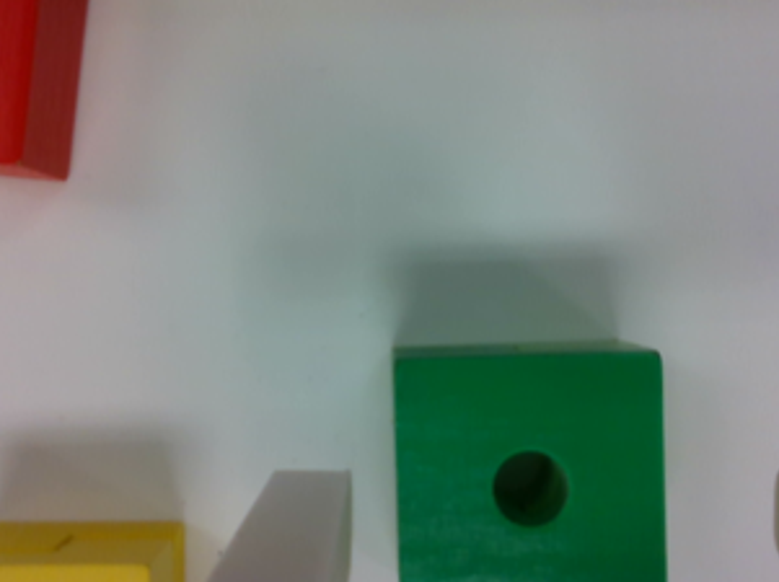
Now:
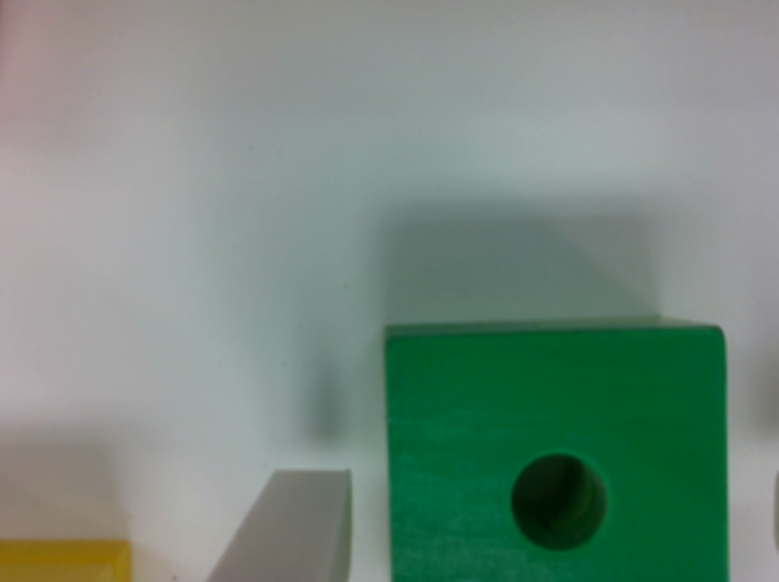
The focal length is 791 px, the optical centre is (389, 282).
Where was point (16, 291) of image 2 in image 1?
[92, 317]
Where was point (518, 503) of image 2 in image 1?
[500, 491]
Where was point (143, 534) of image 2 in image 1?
[194, 516]
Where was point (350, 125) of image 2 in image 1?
[365, 183]
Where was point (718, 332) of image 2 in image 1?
[656, 355]
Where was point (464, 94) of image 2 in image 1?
[457, 158]
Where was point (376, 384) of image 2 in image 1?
[385, 394]
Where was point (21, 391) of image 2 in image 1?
[96, 400]
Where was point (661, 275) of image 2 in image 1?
[618, 306]
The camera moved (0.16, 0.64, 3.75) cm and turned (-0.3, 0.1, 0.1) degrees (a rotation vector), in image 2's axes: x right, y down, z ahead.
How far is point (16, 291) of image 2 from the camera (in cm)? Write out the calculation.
Match in image 1: (92, 317)
Lens distortion: small
Without the rotation = (92, 317) rotated by (0.3, -0.1, -0.1) degrees = (91, 313)
Shift in x = 91 - 16 = 75 px
Pixels from centre = 91 - 389 = -298 px
Depth = (focal length × move right - pixels from centre × move ahead) / shift = (791 × 0.16 - (-298) × 3.75) / 75 = (126.56 - (-1117.5)) / 75 = 1244.06 / 75 = 16.6 cm
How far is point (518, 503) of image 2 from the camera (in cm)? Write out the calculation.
Match in image 1: (500, 491)
Lens distortion: small
Without the rotation = (500, 491) rotated by (0.3, -0.1, -0.1) degrees = (499, 486)
Shift in x = 499 - 518 = -19 px
Pixels from centre = 499 - 389 = 110 px
Depth = (focal length × move right - pixels from centre × move ahead) / shift = (791 × 0.16 - 110 × 3.75) / (-19) = (126.56 - 412.5) / (-19) = -285.94 / (-19) = 15.0 cm
